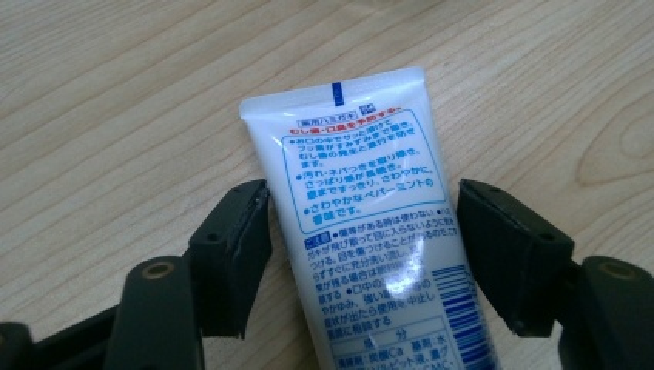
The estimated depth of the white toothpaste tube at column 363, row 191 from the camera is 89 millimetres.
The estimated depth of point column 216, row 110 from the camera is 118 millimetres.
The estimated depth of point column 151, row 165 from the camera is 114 millimetres.
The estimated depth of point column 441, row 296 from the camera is 77 millimetres.
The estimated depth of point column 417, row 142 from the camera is 96 millimetres.
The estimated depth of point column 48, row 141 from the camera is 116 millimetres.
